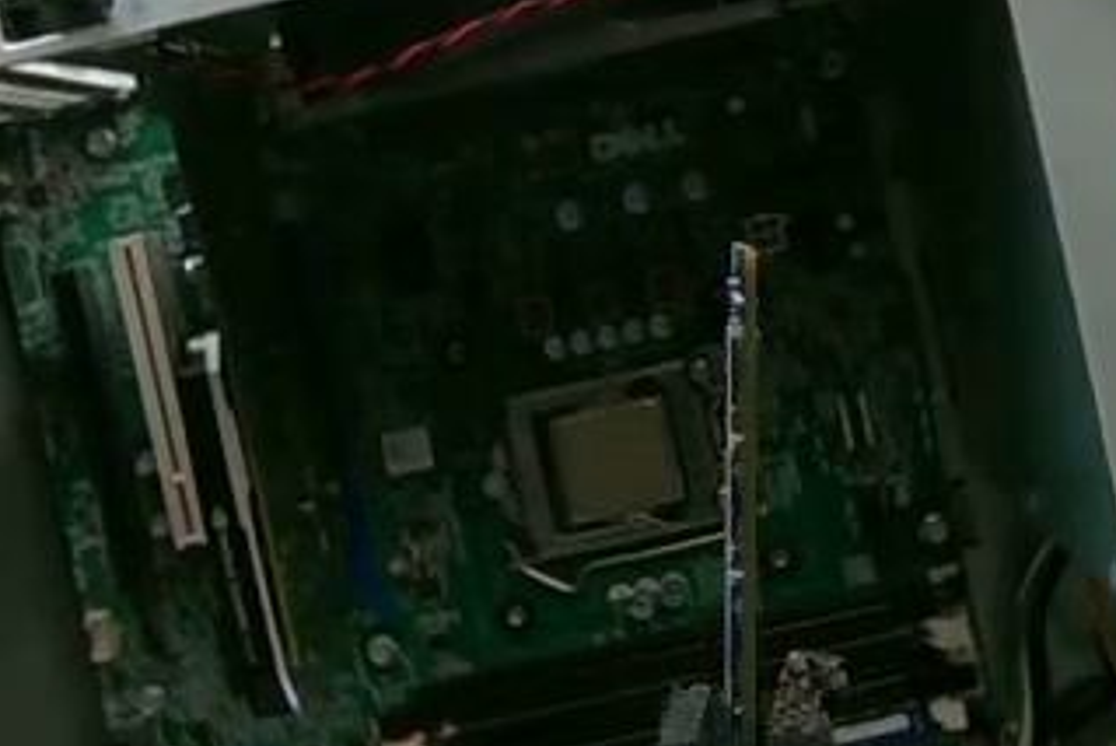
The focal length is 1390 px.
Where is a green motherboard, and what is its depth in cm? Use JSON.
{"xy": [369, 642], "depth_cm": 38.4}
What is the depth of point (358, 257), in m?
0.39
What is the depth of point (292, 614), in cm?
31.7
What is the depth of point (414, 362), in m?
0.38
